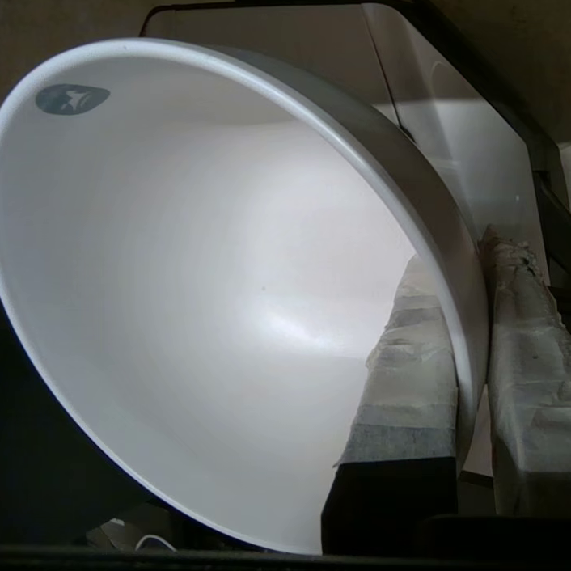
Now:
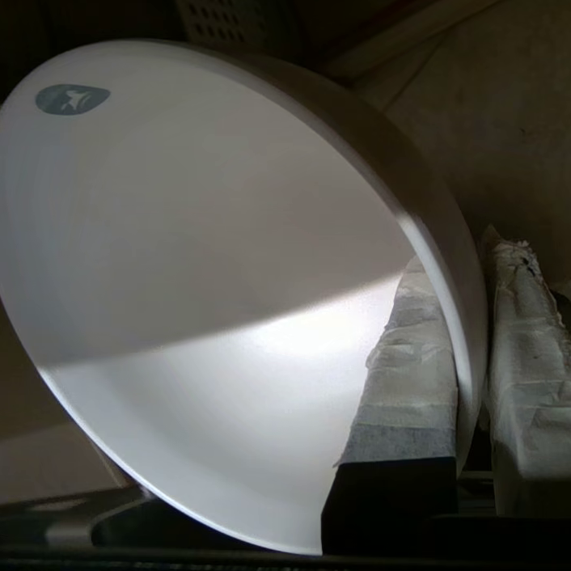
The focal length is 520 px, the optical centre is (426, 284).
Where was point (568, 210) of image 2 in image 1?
out of view
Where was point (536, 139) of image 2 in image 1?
out of view
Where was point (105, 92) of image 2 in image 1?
on the gripper
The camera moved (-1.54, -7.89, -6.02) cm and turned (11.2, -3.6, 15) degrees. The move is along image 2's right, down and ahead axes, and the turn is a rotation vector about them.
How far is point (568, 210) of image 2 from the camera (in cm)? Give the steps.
In image 1: out of view, so can't triangulate
Estimated depth ≈ 64.3 cm
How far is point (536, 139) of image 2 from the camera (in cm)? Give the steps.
In image 1: out of view, so can't triangulate
Estimated depth ≈ 62.5 cm
